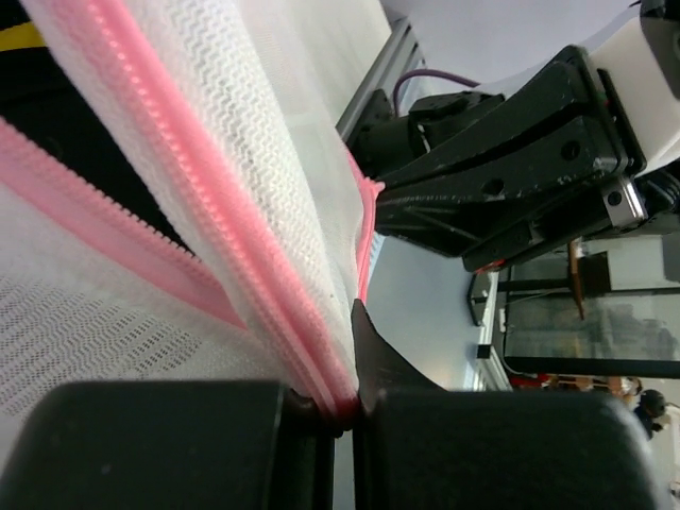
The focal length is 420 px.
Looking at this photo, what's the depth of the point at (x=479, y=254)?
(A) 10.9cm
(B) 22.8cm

B

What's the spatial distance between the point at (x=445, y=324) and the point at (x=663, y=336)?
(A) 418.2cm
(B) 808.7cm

A

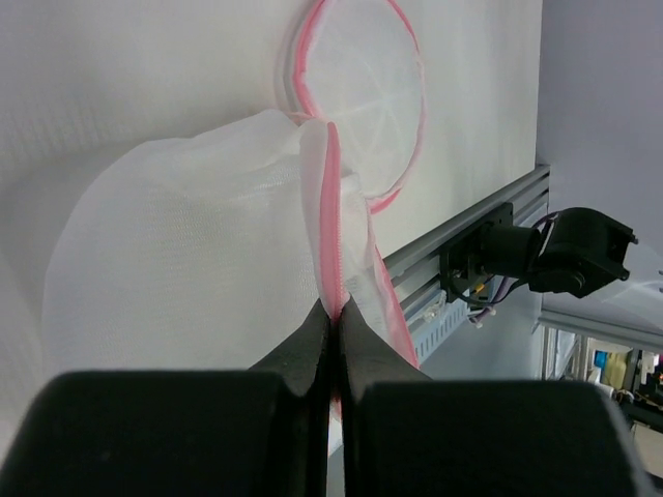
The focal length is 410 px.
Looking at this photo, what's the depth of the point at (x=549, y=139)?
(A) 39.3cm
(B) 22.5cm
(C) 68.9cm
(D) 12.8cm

C

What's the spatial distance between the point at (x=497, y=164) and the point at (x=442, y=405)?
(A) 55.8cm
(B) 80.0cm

A

